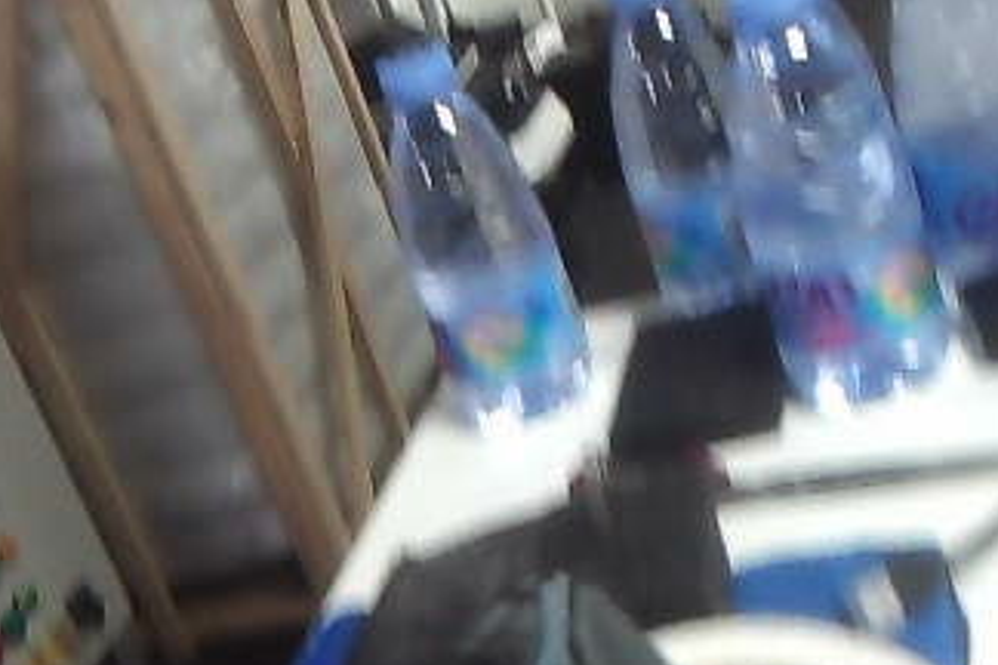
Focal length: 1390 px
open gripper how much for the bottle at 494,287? 65 mm
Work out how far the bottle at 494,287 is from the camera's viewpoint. 627 mm
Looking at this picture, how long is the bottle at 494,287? 174 mm
